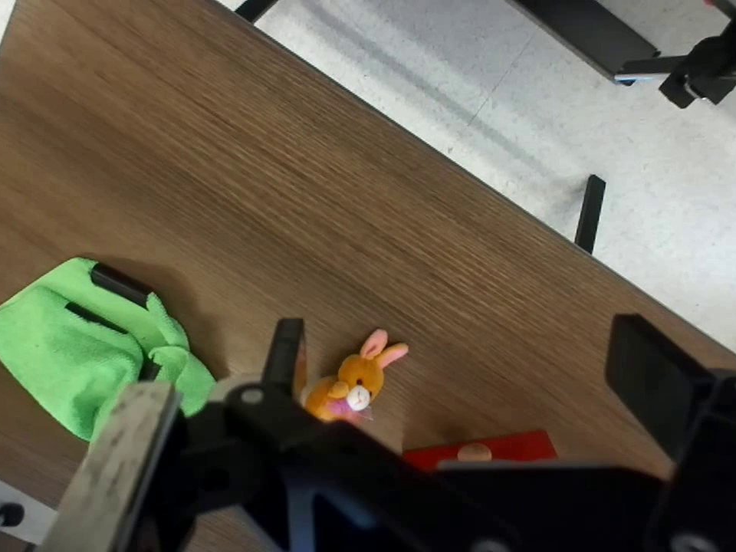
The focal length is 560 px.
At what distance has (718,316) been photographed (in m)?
1.198

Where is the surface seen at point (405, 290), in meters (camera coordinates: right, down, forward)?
(0.030, 0.011, 0.451)

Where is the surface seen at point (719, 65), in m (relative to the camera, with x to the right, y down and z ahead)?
(0.211, -0.127, 0.340)

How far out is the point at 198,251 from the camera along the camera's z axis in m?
0.459

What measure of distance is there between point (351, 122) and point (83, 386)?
0.319m

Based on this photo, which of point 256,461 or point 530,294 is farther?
point 530,294

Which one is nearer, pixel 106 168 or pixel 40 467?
pixel 106 168

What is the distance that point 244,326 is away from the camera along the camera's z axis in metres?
0.478

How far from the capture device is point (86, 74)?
0.420 meters

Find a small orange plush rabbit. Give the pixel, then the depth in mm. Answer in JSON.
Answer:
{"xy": [353, 383], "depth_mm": 441}

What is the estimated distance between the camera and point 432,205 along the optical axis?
0.424m

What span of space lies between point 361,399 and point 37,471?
37.1cm

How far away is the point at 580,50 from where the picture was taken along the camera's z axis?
1.003 m

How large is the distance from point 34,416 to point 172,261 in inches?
9.11

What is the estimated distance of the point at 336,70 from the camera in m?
1.133

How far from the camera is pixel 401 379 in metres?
0.479

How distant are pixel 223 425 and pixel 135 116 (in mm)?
381

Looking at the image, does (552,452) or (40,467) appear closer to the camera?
(552,452)
